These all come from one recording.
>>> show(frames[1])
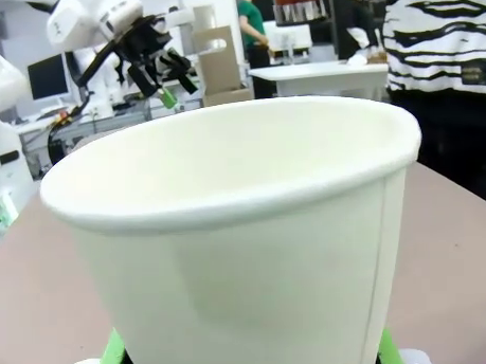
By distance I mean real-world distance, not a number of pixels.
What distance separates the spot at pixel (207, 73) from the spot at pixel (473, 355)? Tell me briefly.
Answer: Approximately 72 cm.
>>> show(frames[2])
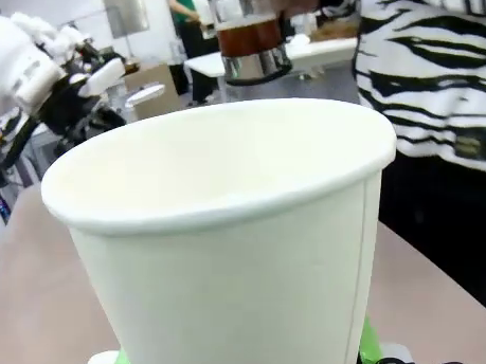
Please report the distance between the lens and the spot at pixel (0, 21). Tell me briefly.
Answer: 48 cm, roughly.
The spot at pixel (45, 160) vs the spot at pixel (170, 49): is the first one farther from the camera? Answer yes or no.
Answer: no
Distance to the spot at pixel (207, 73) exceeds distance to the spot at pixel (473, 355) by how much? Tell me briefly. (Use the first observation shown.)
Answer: Depth difference is 60 cm.
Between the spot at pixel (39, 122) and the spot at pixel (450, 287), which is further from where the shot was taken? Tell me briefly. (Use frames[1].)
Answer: It would be the spot at pixel (39, 122).
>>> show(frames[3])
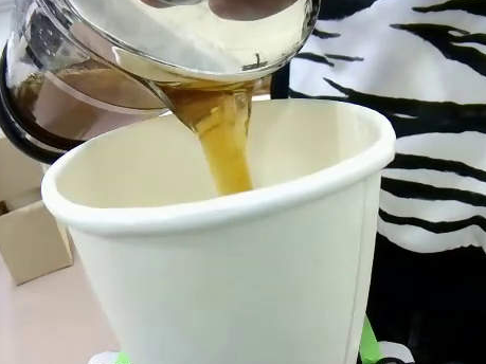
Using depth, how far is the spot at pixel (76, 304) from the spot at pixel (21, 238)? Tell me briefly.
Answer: Roughly 12 cm.
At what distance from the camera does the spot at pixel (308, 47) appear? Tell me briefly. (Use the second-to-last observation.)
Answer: I'd estimate 181 cm.
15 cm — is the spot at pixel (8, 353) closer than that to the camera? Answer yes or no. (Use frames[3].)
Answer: no
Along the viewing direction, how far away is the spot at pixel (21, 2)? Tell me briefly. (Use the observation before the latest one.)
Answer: Roughly 483 cm from the viewpoint.
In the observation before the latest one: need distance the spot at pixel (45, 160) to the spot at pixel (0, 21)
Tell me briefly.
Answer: approx 178 cm
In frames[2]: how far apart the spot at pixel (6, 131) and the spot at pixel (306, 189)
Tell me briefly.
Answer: Looks like 268 cm.
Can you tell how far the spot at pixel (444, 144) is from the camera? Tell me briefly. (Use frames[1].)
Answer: The depth is 50 cm.
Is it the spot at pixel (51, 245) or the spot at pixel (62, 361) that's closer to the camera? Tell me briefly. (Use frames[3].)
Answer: The spot at pixel (62, 361) is closer to the camera.
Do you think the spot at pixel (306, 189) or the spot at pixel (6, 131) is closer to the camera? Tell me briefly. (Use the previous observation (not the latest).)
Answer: The spot at pixel (306, 189) is in front.
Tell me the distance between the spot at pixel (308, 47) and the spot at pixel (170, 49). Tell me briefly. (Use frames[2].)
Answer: Straight line: 447 cm.
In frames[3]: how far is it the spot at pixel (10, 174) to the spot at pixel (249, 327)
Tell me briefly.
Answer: It comes to 51 cm.
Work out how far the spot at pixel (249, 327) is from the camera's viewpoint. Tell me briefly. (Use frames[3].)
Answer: Its depth is about 7 cm.
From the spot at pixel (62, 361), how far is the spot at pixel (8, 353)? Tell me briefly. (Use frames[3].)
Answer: ~7 cm
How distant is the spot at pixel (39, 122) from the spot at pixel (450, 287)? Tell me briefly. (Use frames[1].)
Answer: Straight line: 269 cm.
